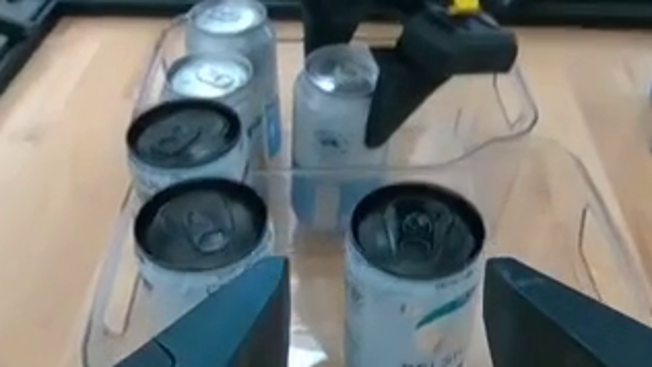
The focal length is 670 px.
**What's the z-distance of the spot at (128,145) from the camera?
[A] 21 centimetres
[B] 31 centimetres
[C] 47 centimetres**
B

**How far does the camera sit from the spot at (450,3)?
[A] 34 centimetres
[B] 67 centimetres
[C] 18 centimetres**
A

**The spot at (469,234) or the spot at (331,19): which one is farther away from the camera?
[A] the spot at (469,234)
[B] the spot at (331,19)**
B

**how far apart the spot at (461,287) and the spot at (128,145)
[A] 33 centimetres
[B] 16 centimetres**
B

**depth of the spot at (461,287)
[A] 26 centimetres
[B] 96 centimetres
[C] 50 centimetres**
A

**I need the actual distance from the spot at (331,19) to the spot at (19,299), not the on-screen one.
[A] 41 centimetres
[B] 27 centimetres
[C] 91 centimetres
[D] 61 centimetres**
B

**Can you tell how far the spot at (19,299) is from the camera?
[A] 21 centimetres
[B] 45 centimetres**
B

**Next, the distance between the spot at (469,234) and the spot at (450,3).
[A] 54 centimetres
[B] 27 centimetres
[C] 14 centimetres**
C

